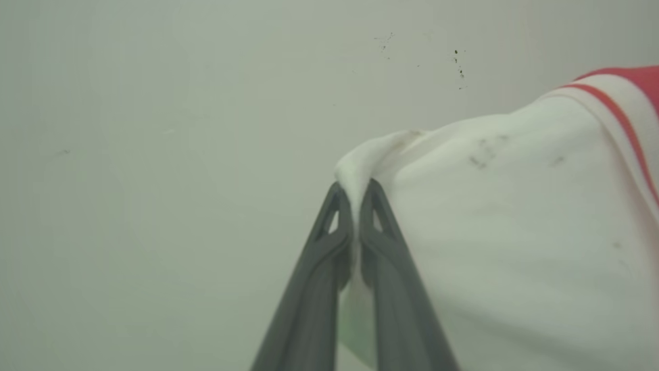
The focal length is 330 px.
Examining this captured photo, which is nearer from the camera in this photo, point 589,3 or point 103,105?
point 589,3

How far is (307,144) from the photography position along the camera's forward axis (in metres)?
0.47

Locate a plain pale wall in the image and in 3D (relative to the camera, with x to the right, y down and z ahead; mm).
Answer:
[139,103], at (-255, -112, 464)

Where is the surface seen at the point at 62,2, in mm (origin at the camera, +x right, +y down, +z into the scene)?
(-356, -244, 446)

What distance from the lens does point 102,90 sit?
0.46 m

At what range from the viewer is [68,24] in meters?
0.45

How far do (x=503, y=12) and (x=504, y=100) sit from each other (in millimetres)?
118

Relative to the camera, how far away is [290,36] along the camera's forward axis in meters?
0.44

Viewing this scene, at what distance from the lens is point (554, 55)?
37.9 cm

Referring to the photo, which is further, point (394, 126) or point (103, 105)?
point (103, 105)

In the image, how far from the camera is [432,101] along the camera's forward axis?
41.1 centimetres

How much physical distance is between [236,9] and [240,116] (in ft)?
0.47

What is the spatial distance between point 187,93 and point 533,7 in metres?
0.47

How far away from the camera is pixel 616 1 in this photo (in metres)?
0.36

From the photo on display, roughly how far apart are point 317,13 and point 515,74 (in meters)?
0.28

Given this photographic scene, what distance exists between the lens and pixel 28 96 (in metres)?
0.47

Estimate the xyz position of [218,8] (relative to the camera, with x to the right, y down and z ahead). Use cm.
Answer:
(-14.7, -23.5, 43.8)
